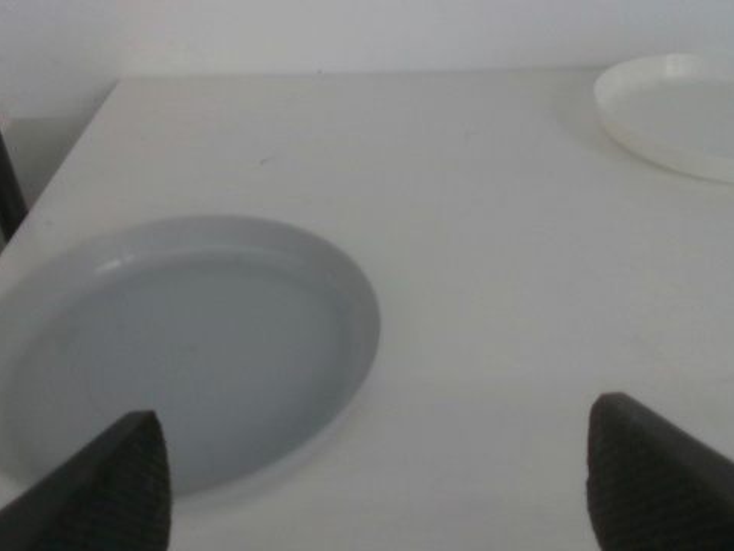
Q: Tell me the distance between the camera and the grey bowl at (x=170, y=351). Report lengths in cm.
A: It's about 33.1 cm away.
Q: If I'm looking through this camera, how far away is the white bowl at (x=728, y=114) (cm)?
A: The white bowl at (x=728, y=114) sits about 53.6 cm away.
Q: Checking: how far is the spot at (x=592, y=83) from my camera right now (cm)?
A: Looks like 59.8 cm.
Q: Need the farther of the spot at (x=147, y=179) and the spot at (x=485, y=37) from the camera.
A: That's the spot at (x=485, y=37).
Q: I want to know how far the spot at (x=688, y=352) is from the camera. Report lengths in cm.
A: It's roughly 32.3 cm from the lens.
